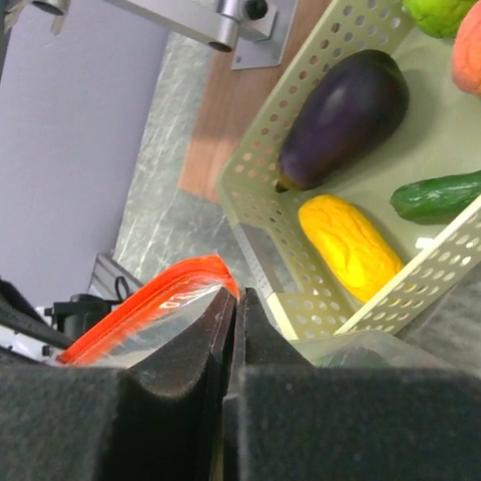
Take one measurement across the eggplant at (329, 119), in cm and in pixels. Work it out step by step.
Real size ≈ 6.7 cm
Edge pixels: (307, 97), (365, 155)
Size in the image = √((365 − 307)² + (155 − 97)²) = 82 px
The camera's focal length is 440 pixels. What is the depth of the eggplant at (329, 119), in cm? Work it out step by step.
Distance = focal length × real size / size in the image = 440 × 6.7 / 82 = 36.0 cm
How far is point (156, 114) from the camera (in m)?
0.76
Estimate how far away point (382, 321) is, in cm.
29.6
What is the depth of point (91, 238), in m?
0.85
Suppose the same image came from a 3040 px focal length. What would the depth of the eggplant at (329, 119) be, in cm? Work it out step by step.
Distance = focal length × real size / size in the image = 3040 × 6.7 / 82 = 248.4 cm
